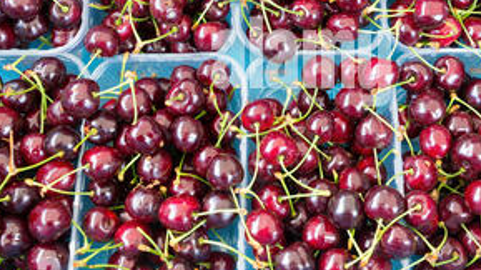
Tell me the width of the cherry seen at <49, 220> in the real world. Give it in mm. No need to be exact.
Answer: 26 millimetres.
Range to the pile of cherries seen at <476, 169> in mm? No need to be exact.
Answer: 496 millimetres.
